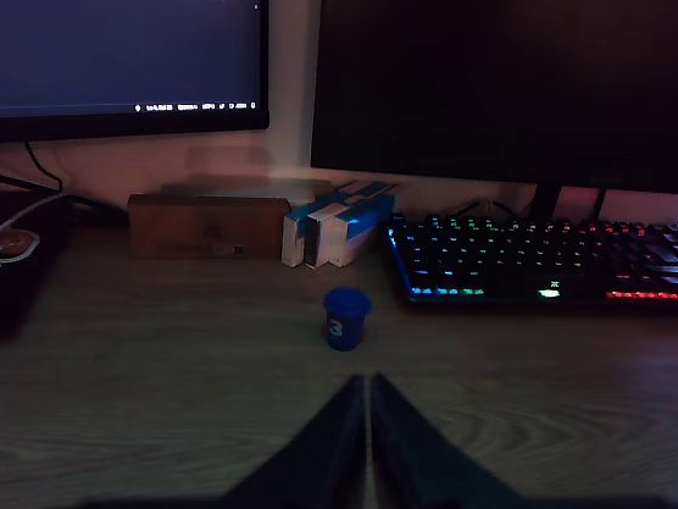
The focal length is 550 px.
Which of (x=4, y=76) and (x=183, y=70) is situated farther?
(x=183, y=70)

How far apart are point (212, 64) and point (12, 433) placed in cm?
32.2

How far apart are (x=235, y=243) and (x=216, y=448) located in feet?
0.78

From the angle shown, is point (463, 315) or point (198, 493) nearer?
point (198, 493)

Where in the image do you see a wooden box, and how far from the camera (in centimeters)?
[206, 226], 50.9 centimeters

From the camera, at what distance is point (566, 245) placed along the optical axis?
1.771 feet

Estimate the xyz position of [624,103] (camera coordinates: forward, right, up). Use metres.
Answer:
(0.486, 0.250, 0.132)

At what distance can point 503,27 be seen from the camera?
0.44 meters

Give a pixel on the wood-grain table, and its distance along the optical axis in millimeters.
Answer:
(134,375), 357 millimeters

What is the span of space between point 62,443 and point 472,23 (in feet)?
1.34

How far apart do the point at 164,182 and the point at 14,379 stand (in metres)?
0.29

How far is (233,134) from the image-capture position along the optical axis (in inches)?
22.59

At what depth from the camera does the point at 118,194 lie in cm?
58.3

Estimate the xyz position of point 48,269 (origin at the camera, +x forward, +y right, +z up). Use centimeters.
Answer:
(44.8, -23.5, -1.2)

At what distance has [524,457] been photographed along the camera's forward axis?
340 mm

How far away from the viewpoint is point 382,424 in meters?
0.10

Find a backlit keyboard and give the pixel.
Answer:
[546, 258]

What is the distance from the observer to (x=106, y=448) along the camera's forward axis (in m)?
0.31

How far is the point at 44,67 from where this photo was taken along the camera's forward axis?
40.8 centimetres

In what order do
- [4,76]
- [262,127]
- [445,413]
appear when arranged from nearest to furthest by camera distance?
[445,413] < [4,76] < [262,127]
